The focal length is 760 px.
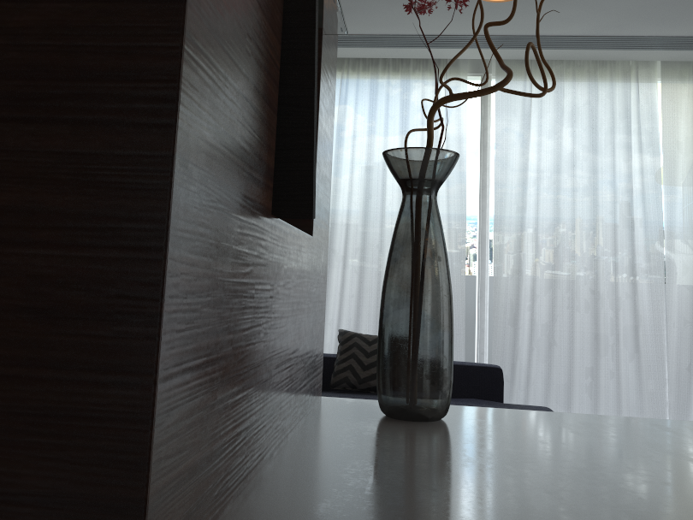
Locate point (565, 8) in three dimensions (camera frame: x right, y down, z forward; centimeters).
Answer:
(126, -143, 422)

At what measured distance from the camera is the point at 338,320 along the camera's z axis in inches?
210

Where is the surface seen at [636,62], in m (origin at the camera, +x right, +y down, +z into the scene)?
(1.99, -1.36, 5.14)

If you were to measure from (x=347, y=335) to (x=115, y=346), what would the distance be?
429 cm

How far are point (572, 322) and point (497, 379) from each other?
867 mm

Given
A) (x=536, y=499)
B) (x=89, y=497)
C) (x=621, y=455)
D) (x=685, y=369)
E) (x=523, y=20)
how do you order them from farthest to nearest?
(x=685, y=369) → (x=523, y=20) → (x=621, y=455) → (x=536, y=499) → (x=89, y=497)

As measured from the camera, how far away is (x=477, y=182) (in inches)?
212

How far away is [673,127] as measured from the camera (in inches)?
202

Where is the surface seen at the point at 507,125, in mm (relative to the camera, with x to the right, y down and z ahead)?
(1124, -938, 5229)

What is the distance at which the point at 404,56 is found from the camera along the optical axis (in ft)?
17.1

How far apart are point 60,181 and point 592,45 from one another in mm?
4948

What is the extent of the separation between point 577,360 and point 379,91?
7.47 feet

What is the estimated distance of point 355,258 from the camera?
5375 millimetres

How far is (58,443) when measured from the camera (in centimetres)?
39

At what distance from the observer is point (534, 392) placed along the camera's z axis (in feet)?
17.0

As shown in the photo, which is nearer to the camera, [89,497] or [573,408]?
[89,497]

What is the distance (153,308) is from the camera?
15.2 inches

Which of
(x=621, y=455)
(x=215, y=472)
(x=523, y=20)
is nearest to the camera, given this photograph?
(x=215, y=472)

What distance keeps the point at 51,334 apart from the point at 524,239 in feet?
16.3

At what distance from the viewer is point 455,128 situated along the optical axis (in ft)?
17.5

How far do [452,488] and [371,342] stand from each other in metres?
3.97

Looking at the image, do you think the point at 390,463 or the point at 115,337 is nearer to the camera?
the point at 115,337

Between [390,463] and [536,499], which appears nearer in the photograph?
[536,499]
